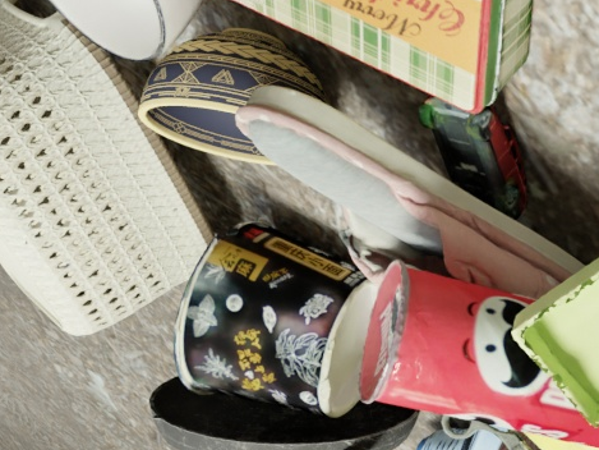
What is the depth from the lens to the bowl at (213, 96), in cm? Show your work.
Edge pixels: (154, 69), (271, 164)
Actual size across the view ≈ 9.0 cm
Size in the image = √((271 - 154)² + (164 - 69)²) = 151 px
Focal length ≈ 1170 px
Distance from the camera = focal length · actual size / size in the image = 1170 · 9.0 / 151 = 69.7 cm
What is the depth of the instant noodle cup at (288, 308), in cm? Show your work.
Edge pixels: (182, 298), (367, 333)
Actual size across the view ≈ 13.6 cm
Size in the image = √((367 - 182)² + (333 - 298)²) = 188 px
Distance from the camera = focal length · actual size / size in the image = 1170 · 13.6 / 188 = 84.6 cm
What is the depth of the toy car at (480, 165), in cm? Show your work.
Edge pixels: (424, 103), (519, 216)
Actual size across the view ≈ 8.1 cm
Size in the image = √((519 - 424)² + (216 - 103)²) = 148 px
Distance from the camera = focal length · actual size / size in the image = 1170 · 8.1 / 148 = 64.0 cm
